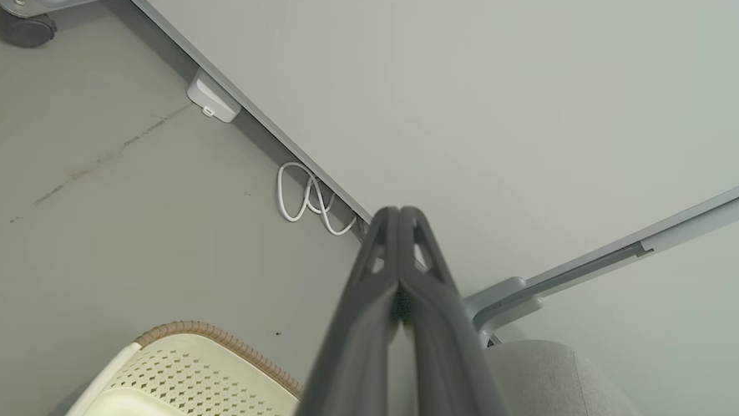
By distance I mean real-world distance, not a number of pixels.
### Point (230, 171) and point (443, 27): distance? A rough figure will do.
44 cm

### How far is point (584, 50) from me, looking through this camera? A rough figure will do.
59 cm

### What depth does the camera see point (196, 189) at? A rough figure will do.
68 cm

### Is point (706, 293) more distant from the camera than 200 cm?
nope

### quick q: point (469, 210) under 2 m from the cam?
yep

